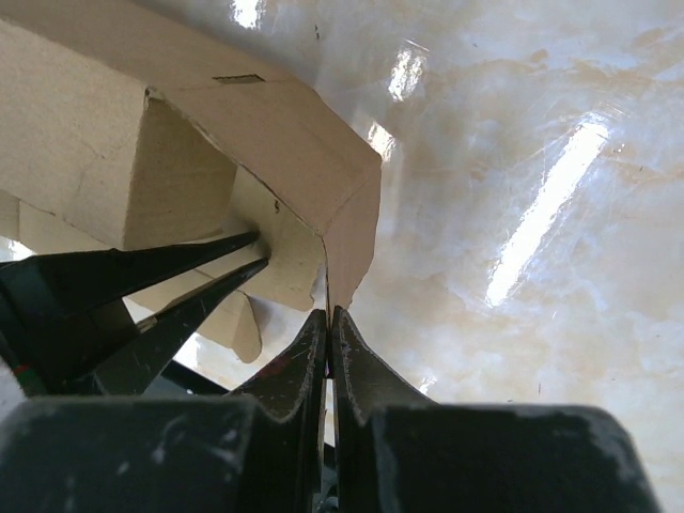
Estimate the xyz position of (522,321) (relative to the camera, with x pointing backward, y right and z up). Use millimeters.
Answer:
(-219, 95, -32)

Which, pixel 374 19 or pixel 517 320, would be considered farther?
pixel 517 320

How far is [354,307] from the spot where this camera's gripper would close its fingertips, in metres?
0.100

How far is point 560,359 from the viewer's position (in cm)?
22.1

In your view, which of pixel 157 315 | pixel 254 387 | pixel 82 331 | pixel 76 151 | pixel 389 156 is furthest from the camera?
pixel 389 156

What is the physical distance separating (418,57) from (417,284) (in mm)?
113

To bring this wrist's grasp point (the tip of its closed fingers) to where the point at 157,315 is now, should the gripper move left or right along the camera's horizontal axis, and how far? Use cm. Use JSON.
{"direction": "left", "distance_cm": 7.8}

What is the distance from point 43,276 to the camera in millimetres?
134

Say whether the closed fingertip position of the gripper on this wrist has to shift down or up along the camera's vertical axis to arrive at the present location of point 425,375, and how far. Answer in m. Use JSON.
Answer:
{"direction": "down", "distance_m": 0.049}

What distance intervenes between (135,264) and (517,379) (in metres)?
0.205

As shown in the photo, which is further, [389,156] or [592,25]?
[389,156]

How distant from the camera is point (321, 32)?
194mm

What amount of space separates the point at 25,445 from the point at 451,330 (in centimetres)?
22.2

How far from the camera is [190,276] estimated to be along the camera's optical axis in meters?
0.265

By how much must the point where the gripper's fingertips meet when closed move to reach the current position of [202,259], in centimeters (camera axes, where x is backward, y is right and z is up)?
(-5.5, -6.4, 2.1)

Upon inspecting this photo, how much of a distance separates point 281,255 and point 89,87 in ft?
0.467

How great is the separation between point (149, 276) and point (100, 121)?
8.4 cm

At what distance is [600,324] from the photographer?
207 mm

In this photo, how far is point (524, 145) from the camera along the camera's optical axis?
7.35 inches

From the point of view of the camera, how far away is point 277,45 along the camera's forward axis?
20.2 cm

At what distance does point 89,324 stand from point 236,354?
0.134m

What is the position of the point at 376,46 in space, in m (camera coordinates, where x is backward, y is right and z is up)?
(-0.189, 0.016, 0.097)

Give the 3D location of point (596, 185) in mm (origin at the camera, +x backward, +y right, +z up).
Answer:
(-184, 113, 33)

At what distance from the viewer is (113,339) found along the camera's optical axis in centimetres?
17.1

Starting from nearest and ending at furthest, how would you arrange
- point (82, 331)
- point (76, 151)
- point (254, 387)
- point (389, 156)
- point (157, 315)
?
point (254, 387) → point (76, 151) → point (82, 331) → point (157, 315) → point (389, 156)

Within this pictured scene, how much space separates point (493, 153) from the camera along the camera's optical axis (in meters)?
0.192

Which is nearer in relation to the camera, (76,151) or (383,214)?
(76,151)
